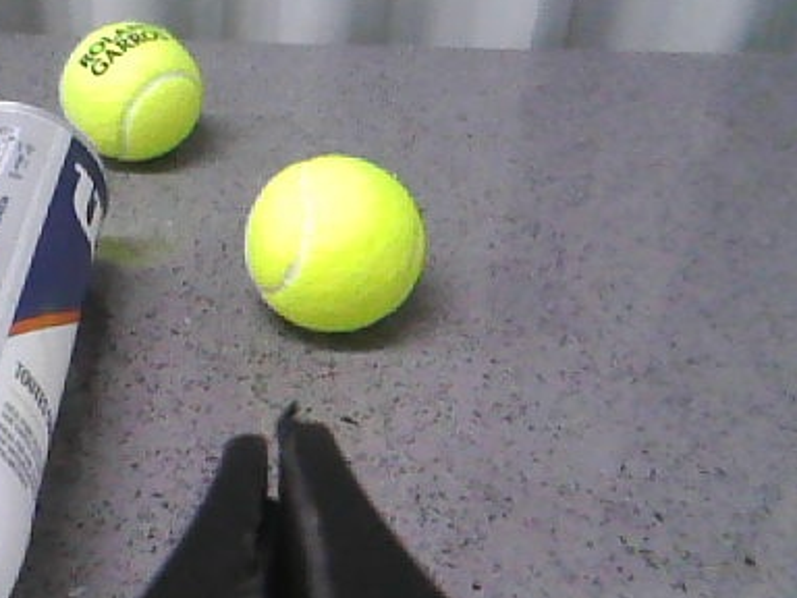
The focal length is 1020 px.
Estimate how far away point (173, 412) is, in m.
0.349
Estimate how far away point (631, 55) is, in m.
0.652
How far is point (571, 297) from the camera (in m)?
0.415
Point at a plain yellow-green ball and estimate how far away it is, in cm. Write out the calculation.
Location: (335, 229)
Endpoints: (245, 242), (424, 242)
Apparent size = 424 - 245 = 179 px
True size ≈ 6.5 cm
Depth = focal length · true size / apparent size = 1020 · 6.5 / 179 = 37.0 cm
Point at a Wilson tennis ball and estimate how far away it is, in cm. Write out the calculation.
Location: (131, 84)
Endpoints: (84, 38), (180, 140)
Apparent size = √((180 - 84)² + (140 - 38)²) = 140 px
True size ≈ 6.6 cm
Depth = focal length · true size / apparent size = 1020 · 6.6 / 140 = 48.1 cm
